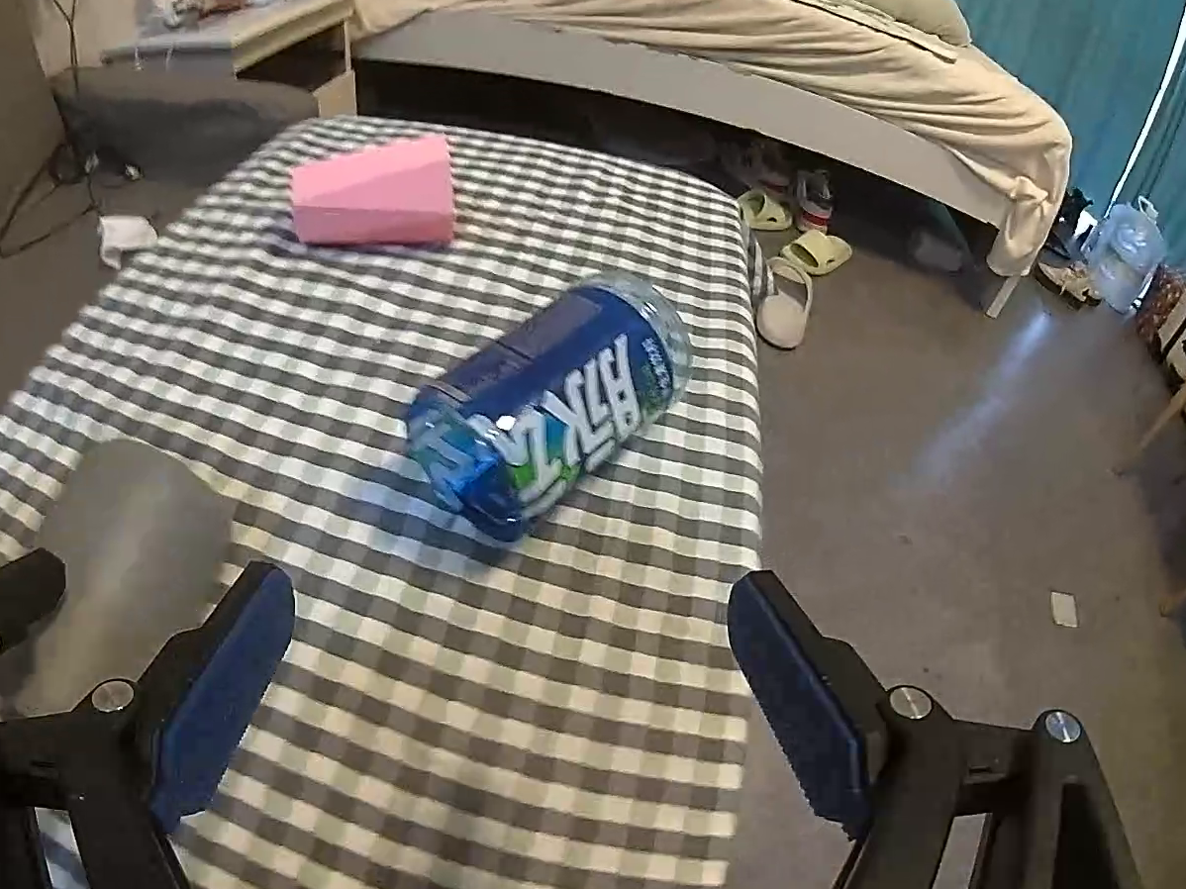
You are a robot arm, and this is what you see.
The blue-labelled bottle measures 6 centimeters across.
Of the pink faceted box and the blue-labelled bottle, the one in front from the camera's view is the blue-labelled bottle.
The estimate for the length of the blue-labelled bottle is 13 centimeters.
